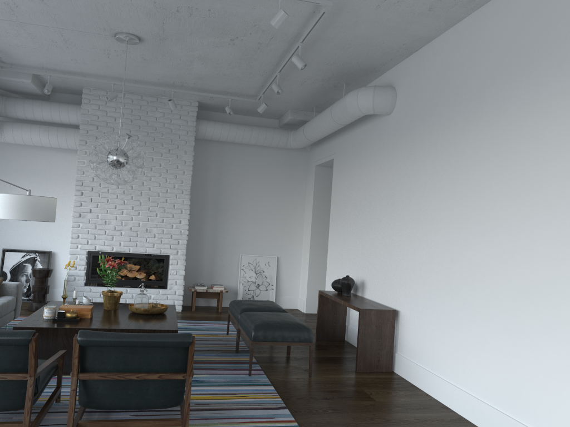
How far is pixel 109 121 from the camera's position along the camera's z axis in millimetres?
7281

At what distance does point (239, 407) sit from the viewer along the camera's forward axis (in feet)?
11.9

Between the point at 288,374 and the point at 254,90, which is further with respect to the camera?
the point at 254,90

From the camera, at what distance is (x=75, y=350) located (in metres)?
2.69

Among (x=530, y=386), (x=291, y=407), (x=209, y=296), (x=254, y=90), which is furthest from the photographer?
(x=209, y=296)

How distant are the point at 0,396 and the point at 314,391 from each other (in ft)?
7.73

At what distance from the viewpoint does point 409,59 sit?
511cm

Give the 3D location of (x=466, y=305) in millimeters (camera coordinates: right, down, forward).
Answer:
(1417, 718, 3849)

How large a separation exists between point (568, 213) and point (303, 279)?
18.6 ft

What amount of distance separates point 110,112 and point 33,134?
112 cm

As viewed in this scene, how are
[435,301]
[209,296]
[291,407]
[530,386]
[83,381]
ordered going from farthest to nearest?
1. [209,296]
2. [435,301]
3. [291,407]
4. [530,386]
5. [83,381]

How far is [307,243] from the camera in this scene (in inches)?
325

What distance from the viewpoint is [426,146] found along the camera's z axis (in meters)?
4.65

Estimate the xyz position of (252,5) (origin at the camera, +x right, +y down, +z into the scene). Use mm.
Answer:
(-272, -1775, 4203)

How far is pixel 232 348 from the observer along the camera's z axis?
537 cm

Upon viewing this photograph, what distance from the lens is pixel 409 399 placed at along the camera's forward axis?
409cm

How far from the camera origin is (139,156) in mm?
5003

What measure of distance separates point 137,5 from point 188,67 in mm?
1625

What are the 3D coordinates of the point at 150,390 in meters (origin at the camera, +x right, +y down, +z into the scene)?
(-0.78, 1.03, 2.86)

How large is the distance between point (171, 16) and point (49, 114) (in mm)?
3576

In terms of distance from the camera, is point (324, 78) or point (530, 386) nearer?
point (530, 386)

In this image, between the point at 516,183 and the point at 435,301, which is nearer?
the point at 516,183

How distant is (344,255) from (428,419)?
3033 mm
